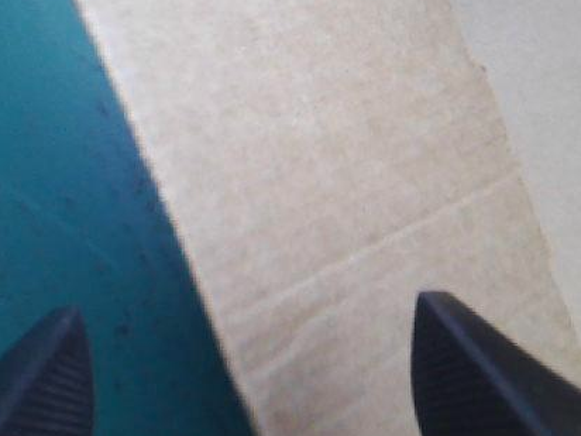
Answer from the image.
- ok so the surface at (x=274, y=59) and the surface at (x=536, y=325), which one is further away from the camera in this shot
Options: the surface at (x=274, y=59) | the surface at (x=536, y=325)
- the surface at (x=536, y=325)
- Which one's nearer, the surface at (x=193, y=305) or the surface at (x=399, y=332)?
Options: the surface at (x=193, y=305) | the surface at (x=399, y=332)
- the surface at (x=399, y=332)
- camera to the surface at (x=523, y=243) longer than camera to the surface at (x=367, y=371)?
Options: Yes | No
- Yes
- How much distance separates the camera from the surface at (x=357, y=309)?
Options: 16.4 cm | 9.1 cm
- 16.4 cm
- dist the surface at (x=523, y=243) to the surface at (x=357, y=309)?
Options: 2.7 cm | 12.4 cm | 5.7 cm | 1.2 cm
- 5.7 cm
